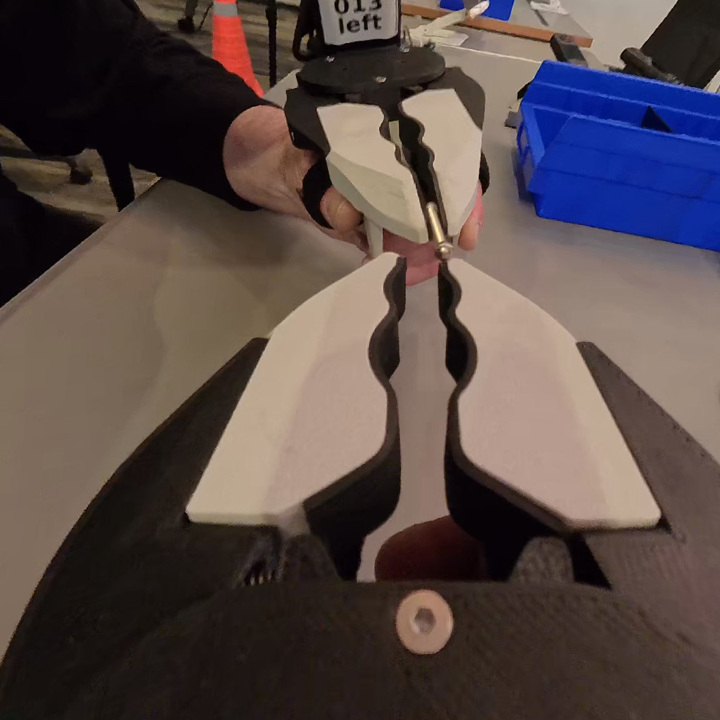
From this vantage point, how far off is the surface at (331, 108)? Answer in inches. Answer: Maybe 7.9 in.
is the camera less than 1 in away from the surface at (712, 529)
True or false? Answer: false
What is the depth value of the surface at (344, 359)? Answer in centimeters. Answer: Close to 9.3 cm.
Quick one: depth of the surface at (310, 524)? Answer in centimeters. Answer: The depth is 7.1 cm.
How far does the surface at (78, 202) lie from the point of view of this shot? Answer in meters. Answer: 1.774 m from the camera.
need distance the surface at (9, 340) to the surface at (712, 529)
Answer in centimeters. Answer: I get 31.5 cm.
